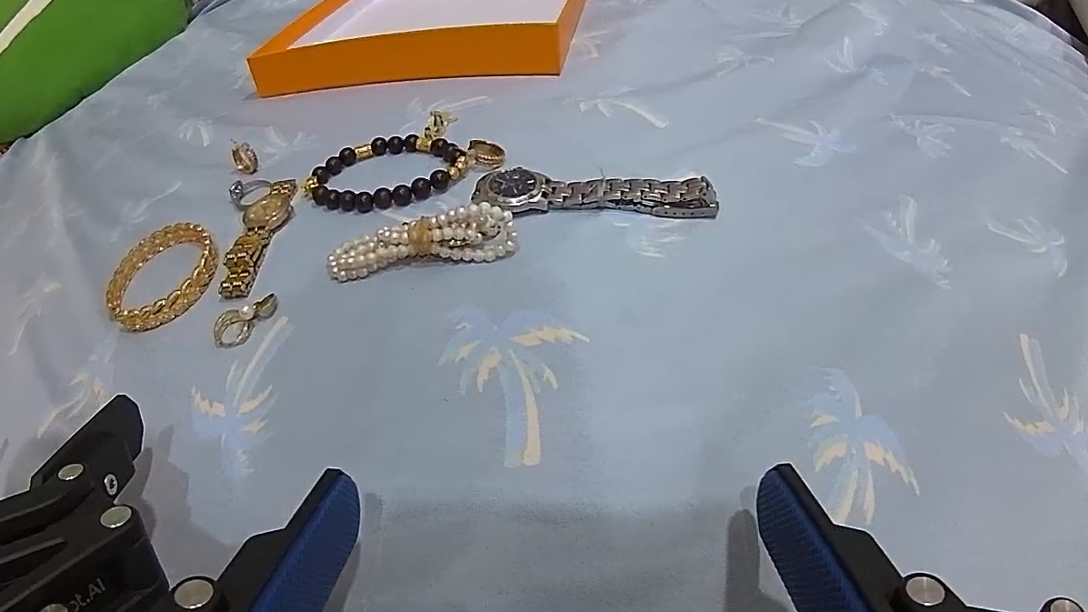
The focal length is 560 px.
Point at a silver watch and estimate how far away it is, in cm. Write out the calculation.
Position in the image: (521, 190)
Edges: (474, 189), (715, 196)
Size in the image = √((715 - 474)² + (196 - 189)²) = 241 px
Actual size ≈ 9.1 cm
Distance from the camera = focal length · actual size / size in the image = 560 · 9.1 / 241 = 21.1 cm
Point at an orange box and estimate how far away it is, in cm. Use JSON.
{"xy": [471, 14], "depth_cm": 37.9}
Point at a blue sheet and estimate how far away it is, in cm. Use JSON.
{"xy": [955, 293], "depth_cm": 16.9}
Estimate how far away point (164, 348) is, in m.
0.174
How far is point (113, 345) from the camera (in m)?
0.176
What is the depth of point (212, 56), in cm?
39.5
